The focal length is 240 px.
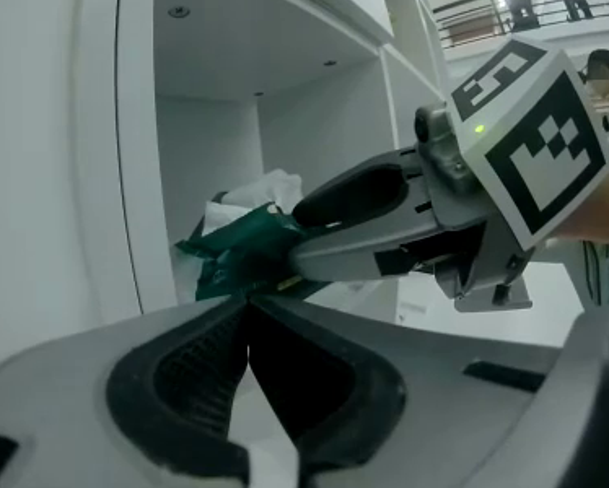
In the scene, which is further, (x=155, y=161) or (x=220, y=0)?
(x=220, y=0)

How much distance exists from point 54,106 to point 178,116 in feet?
0.898

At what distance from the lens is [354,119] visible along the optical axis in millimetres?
276

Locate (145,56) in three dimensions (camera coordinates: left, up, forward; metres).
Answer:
(0.059, 0.071, 0.063)

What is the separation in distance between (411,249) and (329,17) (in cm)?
19.0

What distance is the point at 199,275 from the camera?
138mm

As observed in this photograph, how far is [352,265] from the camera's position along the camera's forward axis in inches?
5.79

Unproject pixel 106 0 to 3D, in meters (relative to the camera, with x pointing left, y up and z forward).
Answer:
(0.071, 0.089, 0.042)

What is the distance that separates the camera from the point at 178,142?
0.285 m

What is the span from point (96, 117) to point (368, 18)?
25.5 cm

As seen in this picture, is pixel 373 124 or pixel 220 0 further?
pixel 373 124

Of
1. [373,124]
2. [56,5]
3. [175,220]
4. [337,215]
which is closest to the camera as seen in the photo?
[56,5]

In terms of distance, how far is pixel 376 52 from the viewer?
0.735 ft

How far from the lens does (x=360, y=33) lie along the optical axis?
19.1 centimetres

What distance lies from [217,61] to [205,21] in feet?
0.242

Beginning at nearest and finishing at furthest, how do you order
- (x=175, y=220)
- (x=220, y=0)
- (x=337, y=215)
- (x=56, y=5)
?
(x=56, y=5)
(x=220, y=0)
(x=337, y=215)
(x=175, y=220)

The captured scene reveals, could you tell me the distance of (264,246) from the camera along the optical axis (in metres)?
0.153

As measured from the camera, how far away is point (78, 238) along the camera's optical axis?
0.068 m

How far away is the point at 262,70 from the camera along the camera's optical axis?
0.764ft

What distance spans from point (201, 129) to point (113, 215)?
29.5 cm

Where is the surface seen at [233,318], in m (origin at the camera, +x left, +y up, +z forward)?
(0.028, -0.031, 0.100)

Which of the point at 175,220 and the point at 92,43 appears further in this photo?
the point at 175,220

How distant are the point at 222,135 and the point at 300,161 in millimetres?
129
